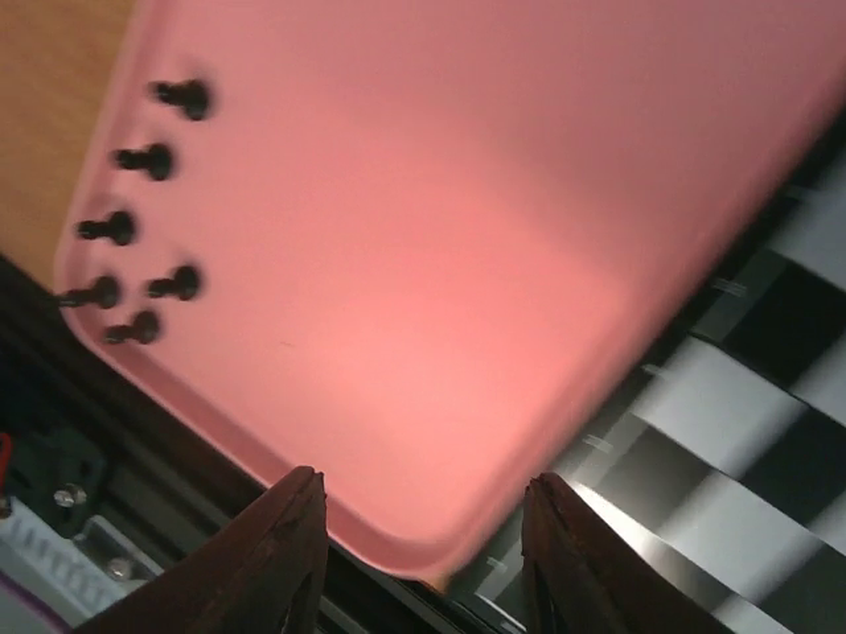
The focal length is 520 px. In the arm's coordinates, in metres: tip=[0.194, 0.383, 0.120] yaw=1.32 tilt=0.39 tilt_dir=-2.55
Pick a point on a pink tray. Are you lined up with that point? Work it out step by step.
Pink tray: at (444, 208)
Spot straight below the gripper: (514, 358)
Offset right in the image ≈ -0.027 m
Offset up in the image ≈ 0.054 m
Image right, in the arm's axes = (cos(yaw), sin(yaw)) = (cos(1.32), sin(1.32)) = (0.248, 0.969)
Image up, in the arm's axes = (-sin(yaw), cos(yaw)) = (-0.969, 0.248)
Move = offset right × image right + offset up × image up = -0.027 × (0.248, 0.969) + 0.054 × (-0.969, 0.248) = (-0.059, -0.013) m
Target = tip + move = (0.194, 0.383) + (-0.059, -0.013) = (0.135, 0.370) m
Length of the move = √((-0.059)² + (-0.013)²) = 0.060 m
Lined up (within 0.02 m)? 0.060 ≥ 0.02, so no
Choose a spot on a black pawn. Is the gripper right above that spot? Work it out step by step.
Black pawn: at (153, 159)
Spot straight below the gripper: (514, 358)
Offset right in the image ≈ -0.148 m
Offset up in the image ≈ 0.074 m
Image right, in the arm's axes = (cos(yaw), sin(yaw)) = (cos(1.32), sin(1.32)) = (0.248, 0.969)
Image up, in the arm's axes = (-sin(yaw), cos(yaw)) = (-0.969, 0.248)
Move = offset right × image right + offset up × image up = -0.148 × (0.248, 0.969) + 0.074 × (-0.969, 0.248) = (-0.108, -0.125) m
Target = tip + move = (0.194, 0.383) + (-0.108, -0.125) = (0.086, 0.258) m
Length of the move = √((-0.108)² + (-0.125)²) = 0.165 m
Lined up (within 0.02 m)? 0.165 ≥ 0.02, so no
